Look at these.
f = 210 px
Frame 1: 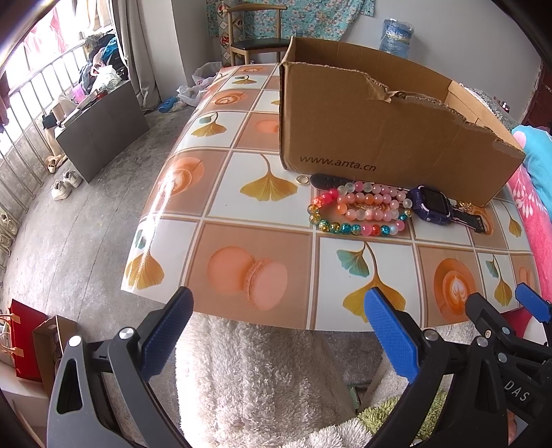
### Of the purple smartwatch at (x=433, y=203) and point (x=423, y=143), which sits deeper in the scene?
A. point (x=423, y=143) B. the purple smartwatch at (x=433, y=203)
B

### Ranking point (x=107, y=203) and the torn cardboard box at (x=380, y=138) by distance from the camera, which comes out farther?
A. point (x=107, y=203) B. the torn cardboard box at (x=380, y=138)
A

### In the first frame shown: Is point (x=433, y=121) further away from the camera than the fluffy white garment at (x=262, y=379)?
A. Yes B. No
B

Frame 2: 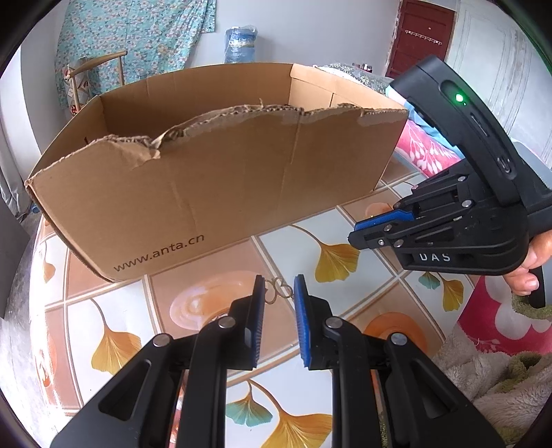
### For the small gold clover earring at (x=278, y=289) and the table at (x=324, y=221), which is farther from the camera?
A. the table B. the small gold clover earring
A

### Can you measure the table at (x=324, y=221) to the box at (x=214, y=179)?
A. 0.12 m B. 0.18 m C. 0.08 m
A

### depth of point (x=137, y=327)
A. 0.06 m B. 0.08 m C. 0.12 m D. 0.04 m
C

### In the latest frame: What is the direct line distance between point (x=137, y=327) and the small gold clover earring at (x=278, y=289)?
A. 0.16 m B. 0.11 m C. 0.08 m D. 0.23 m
B

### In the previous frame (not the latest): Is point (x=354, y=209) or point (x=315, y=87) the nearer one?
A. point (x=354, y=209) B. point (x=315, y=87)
B

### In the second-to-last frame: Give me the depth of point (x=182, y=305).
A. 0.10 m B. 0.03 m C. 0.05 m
A

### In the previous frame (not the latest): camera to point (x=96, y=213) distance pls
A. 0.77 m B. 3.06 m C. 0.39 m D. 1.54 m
A

